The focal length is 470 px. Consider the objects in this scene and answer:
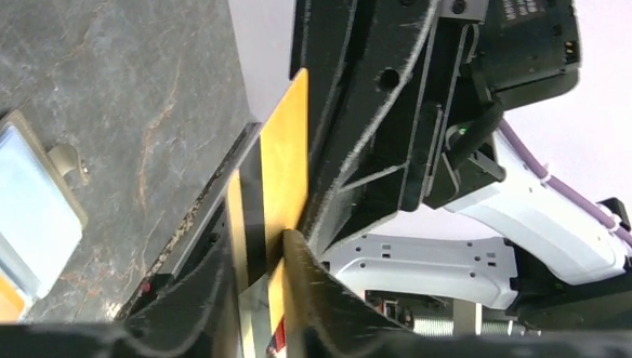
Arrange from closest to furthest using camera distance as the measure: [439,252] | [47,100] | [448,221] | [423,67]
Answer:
1. [423,67]
2. [47,100]
3. [439,252]
4. [448,221]

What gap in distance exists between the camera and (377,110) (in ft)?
0.582

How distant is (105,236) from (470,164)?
285 mm

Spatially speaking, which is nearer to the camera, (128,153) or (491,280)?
(128,153)

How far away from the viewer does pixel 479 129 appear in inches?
11.77

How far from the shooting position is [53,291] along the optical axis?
311 millimetres

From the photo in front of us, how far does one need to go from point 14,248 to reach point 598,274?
454 mm

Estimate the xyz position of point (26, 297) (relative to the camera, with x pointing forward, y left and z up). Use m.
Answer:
(0.279, 0.184, -0.076)

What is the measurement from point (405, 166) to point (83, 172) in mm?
255

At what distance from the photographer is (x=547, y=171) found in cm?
38.5

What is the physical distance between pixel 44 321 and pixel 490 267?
0.399 meters

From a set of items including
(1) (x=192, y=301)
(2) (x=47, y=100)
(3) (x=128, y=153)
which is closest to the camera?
(1) (x=192, y=301)

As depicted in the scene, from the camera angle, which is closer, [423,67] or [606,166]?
[423,67]

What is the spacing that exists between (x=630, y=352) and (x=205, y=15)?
60.7cm

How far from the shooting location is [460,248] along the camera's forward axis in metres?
0.503

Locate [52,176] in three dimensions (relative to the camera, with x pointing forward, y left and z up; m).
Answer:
(0.301, 0.179, 0.002)

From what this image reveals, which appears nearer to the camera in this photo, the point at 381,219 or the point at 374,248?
the point at 381,219

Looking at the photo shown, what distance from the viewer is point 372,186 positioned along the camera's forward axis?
0.217m

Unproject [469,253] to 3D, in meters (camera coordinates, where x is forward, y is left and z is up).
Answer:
(0.495, -0.154, -0.076)

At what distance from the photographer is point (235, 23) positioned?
68.8 centimetres

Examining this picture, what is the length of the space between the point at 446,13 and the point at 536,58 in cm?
8.1

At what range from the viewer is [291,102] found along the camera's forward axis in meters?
0.126

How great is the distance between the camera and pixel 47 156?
30.3cm
